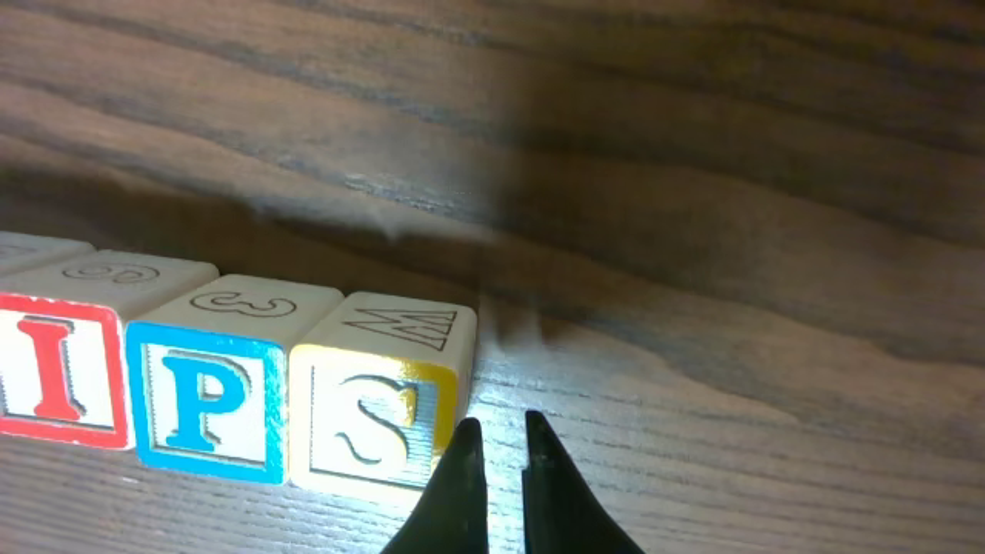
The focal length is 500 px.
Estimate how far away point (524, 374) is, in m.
0.12
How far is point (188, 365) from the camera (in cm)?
8.8
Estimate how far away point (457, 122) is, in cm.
10.2
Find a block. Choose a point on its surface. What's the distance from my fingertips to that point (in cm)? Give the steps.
Where the fingertips would meet: at (486, 458), depth ≈ 9.5 cm
Block: at (70, 300), depth ≈ 8.8 cm
Forward = object depth − fingertip depth = 8.8 − 9.5 = -0.7 cm
Right of the fingertips ≈ -7.4 cm
Down from the fingertips ≈ -3.0 cm
Total distance = √(forward² + right² + down²) = √((-0.7)² + (-7.4)² + (-3.0)²) = 8.0 cm
